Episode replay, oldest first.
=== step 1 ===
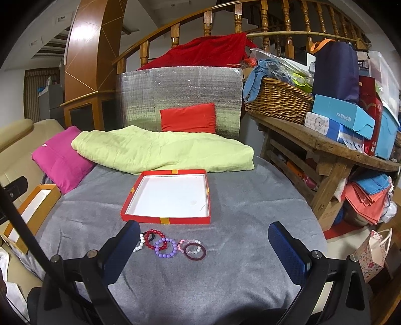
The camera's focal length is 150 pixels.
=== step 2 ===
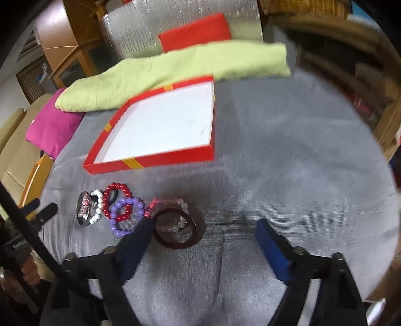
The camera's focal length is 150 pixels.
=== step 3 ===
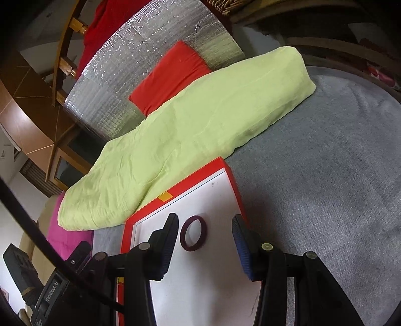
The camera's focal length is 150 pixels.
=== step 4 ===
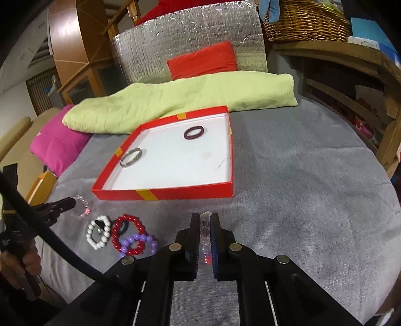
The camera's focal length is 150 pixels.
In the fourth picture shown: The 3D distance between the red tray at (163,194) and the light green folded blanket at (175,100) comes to 33.8 centimetres.
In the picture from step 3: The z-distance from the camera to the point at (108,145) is 60.9 centimetres.
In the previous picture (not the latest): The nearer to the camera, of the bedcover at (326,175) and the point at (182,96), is the bedcover at (326,175).
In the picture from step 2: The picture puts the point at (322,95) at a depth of 26.2 centimetres.
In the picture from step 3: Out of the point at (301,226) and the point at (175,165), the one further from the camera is the point at (175,165).
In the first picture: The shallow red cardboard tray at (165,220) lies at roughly 40.6 centimetres from the camera.
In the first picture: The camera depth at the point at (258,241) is 36.8 centimetres.
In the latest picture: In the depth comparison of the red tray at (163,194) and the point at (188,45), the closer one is the red tray at (163,194).
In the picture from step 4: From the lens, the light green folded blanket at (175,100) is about 42.9 centimetres away.
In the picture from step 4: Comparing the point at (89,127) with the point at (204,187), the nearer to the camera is the point at (204,187).
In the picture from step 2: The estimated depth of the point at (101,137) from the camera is 29.9 centimetres.
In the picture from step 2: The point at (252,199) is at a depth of 16.6 centimetres.
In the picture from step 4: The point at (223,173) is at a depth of 24.1 centimetres.
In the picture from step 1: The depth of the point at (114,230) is 37.6 centimetres.
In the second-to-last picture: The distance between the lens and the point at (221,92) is 24.6 centimetres.
